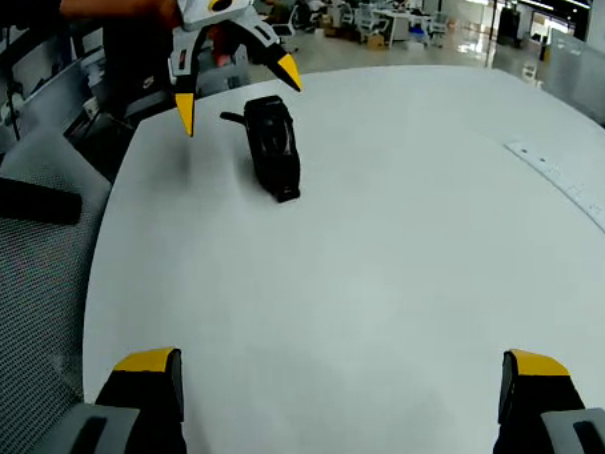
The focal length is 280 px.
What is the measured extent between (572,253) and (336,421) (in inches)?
11.05

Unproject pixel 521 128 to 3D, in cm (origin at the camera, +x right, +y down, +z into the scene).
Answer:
(39.1, -17.8, 37.3)

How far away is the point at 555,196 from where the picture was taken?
25.2cm

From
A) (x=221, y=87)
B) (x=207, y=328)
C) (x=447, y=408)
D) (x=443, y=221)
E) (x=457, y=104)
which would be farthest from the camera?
(x=221, y=87)

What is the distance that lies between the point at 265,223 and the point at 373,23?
16.113 feet

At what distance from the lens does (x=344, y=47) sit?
3.867 m

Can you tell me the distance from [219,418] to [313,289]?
121 mm

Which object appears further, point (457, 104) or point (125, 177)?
point (457, 104)

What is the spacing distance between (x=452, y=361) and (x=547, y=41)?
6.748m

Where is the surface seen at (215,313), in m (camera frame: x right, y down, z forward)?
(-0.069, 0.067, 0.205)

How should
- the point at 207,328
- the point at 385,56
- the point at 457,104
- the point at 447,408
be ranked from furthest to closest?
the point at 385,56
the point at 457,104
the point at 207,328
the point at 447,408

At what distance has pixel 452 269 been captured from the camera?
209 millimetres

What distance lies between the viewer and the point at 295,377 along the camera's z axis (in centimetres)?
16.8

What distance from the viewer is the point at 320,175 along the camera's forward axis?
0.311 metres

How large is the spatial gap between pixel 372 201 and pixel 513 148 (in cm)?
27.1

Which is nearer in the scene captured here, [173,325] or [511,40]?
[173,325]

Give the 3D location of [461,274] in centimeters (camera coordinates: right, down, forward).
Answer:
(13.0, 4.2, 20.4)

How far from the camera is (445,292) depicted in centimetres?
19.6

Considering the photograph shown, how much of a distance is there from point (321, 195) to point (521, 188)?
0.248m

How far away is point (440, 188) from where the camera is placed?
279 millimetres

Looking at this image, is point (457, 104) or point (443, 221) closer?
point (443, 221)

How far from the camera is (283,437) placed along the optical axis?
0.458 ft

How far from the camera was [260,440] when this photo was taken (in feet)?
0.456
